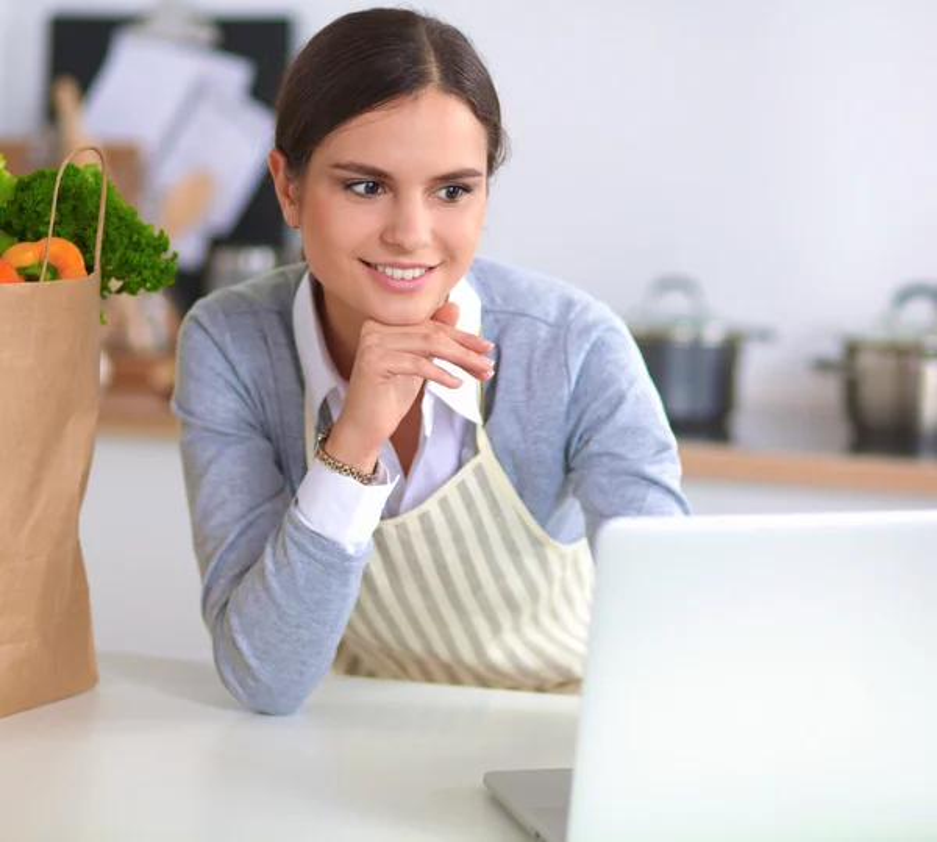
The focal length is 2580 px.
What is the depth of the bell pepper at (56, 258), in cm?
190.2
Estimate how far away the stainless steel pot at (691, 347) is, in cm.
307.3
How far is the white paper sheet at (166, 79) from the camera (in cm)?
375.0
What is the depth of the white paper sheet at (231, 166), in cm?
370.4
